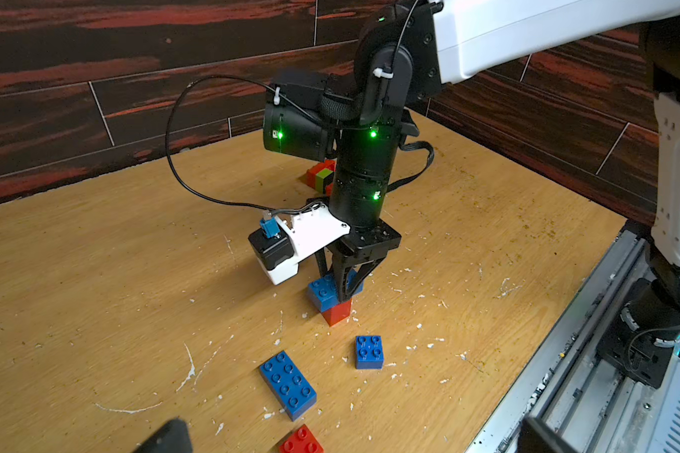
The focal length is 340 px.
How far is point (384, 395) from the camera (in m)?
0.382
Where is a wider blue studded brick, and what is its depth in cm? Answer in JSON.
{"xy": [296, 394], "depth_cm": 35.4}
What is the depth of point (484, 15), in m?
0.245
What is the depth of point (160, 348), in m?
0.392
